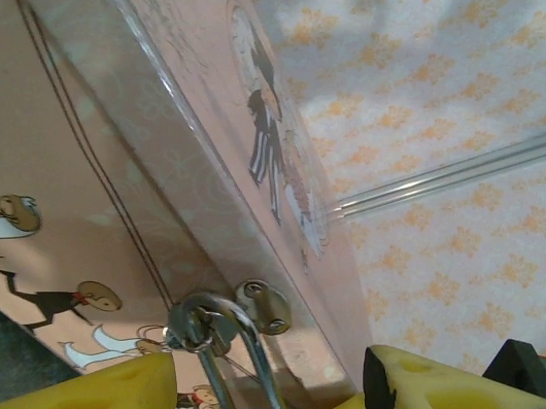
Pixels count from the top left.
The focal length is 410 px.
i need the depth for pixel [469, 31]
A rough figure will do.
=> The depth is 50 centimetres.
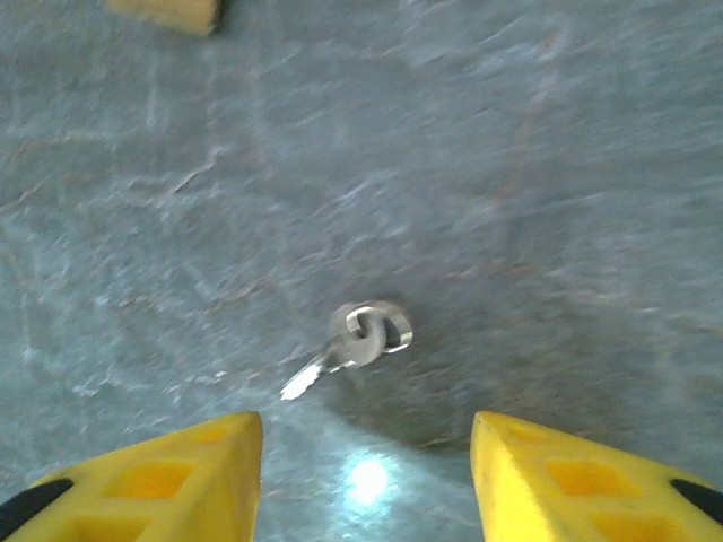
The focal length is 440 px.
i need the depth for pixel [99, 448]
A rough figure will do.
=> The depth is 14 centimetres.
